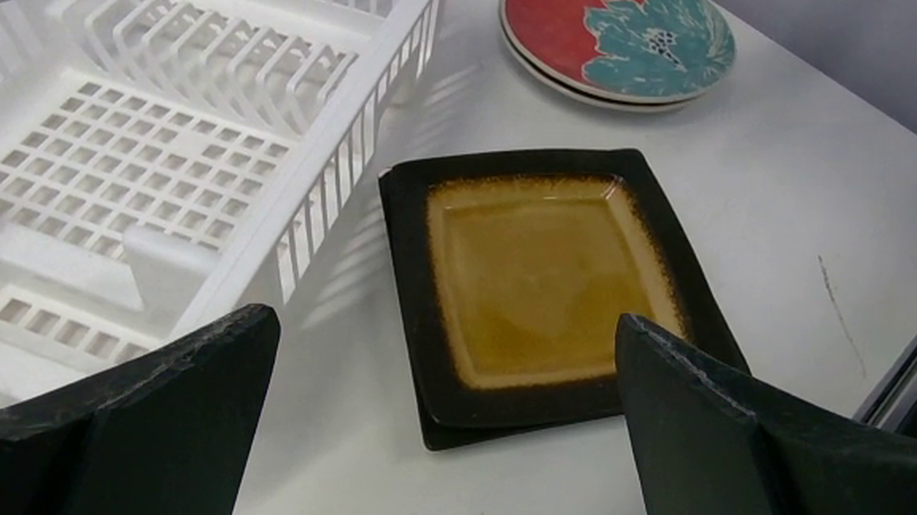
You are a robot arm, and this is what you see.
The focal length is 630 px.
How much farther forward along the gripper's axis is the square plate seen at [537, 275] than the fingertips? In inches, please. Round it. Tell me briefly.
7 inches forward.
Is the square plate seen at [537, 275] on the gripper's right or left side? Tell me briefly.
Pretty sure it's right.
